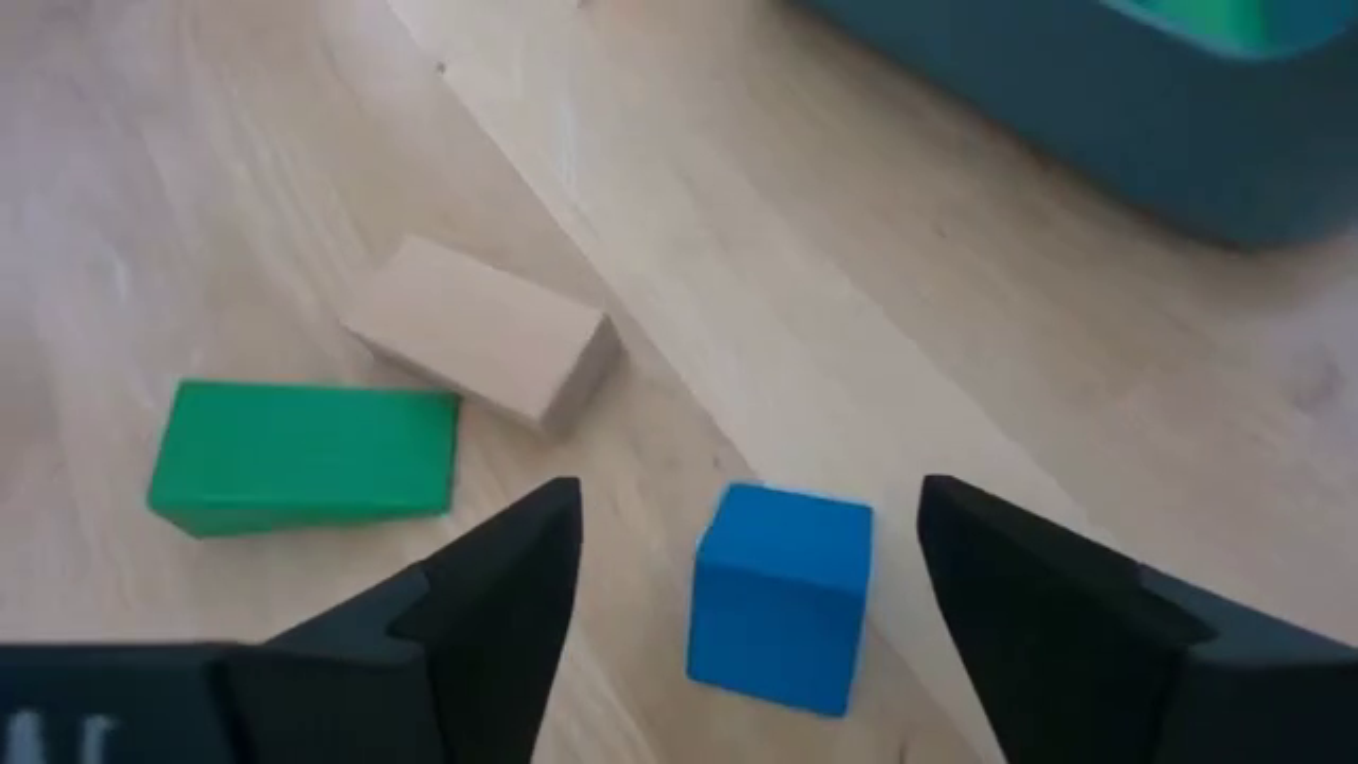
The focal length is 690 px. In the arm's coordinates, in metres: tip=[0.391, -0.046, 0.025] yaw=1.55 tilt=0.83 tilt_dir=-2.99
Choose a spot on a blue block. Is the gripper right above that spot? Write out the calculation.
Blue block: pixel (786, 550)
Spot straight below the gripper: (756, 522)
Offset right in the image: about 0.005 m
Offset up in the image: about -0.005 m
Image right, in the arm's axes = (cos(yaw), sin(yaw)) = (cos(1.55), sin(1.55)) = (0.021, 1.000)
Image up, in the arm's axes = (-sin(yaw), cos(yaw)) = (-1.000, 0.021)
Move = offset right * image right + offset up * image up = 0.005 * (0.021, 1.000) + (-0.005) * (-1.000, 0.021) = (0.005, 0.005) m
Target = tip + move = (0.391, -0.046) + (0.005, 0.005) = (0.396, -0.041) m
Length of the move = sqrt(0.005^2 + 0.005^2) = 0.007 m
Lined up (within 0.02 m)? 0.007 < 0.02, so yes
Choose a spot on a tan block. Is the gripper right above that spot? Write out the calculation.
Tan block: pixel (489, 332)
Spot straight below the gripper: (756, 522)
Offset right in the image: about -0.059 m
Offset up in the image: about 0.048 m
Image right, in the arm's axes = (cos(yaw), sin(yaw)) = (cos(1.55), sin(1.55)) = (0.021, 1.000)
Image up, in the arm's axes = (-sin(yaw), cos(yaw)) = (-1.000, 0.021)
Move = offset right * image right + offset up * image up = -0.059 * (0.021, 1.000) + 0.048 * (-1.000, 0.021) = (-0.049, -0.058) m
Target = tip + move = (0.391, -0.046) + (-0.049, -0.058) = (0.342, -0.104) m
Length of the move = sqrt((-0.049)^2 + (-0.058)^2) = 0.076 m
Lined up (within 0.02 m)? 0.076 >= 0.02, so no
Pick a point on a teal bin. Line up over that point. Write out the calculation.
Teal bin: pixel (1185, 96)
Spot straight below the gripper: (756, 522)
Offset right in the image: about 0.082 m
Offset up in the image: about 0.069 m
Image right, in the arm's axes = (cos(yaw), sin(yaw)) = (cos(1.55), sin(1.55)) = (0.021, 1.000)
Image up, in the arm's axes = (-sin(yaw), cos(yaw)) = (-1.000, 0.021)
Move = offset right * image right + offset up * image up = 0.082 * (0.021, 1.000) + 0.069 * (-1.000, 0.021) = (-0.067, 0.083) m
Target = tip + move = (0.391, -0.046) + (-0.067, 0.083) = (0.324, 0.037) m
Length of the move = sqrt((-0.067)^2 + 0.083^2) = 0.107 m
Already lined up (within 0.02 m)? 0.107 >= 0.02, so no
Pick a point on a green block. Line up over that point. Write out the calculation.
Green block: pixel (285, 455)
Spot straight below the gripper: (756, 522)
Offset right in the image: about -0.100 m
Offset up in the image: about 0.020 m
Image right, in the arm's axes = (cos(yaw), sin(yaw)) = (cos(1.55), sin(1.55)) = (0.021, 1.000)
Image up, in the arm's axes = (-sin(yaw), cos(yaw)) = (-1.000, 0.021)
Move = offset right * image right + offset up * image up = -0.100 * (0.021, 1.000) + 0.020 * (-1.000, 0.021) = (-0.022, -0.100) m
Target = tip + move = (0.391, -0.046) + (-0.022, -0.100) = (0.369, -0.146) m
Length of the move = sqrt((-0.022)^2 + (-0.100)^2) = 0.102 m
Already lined up (within 0.02 m)? 0.102 >= 0.02, so no
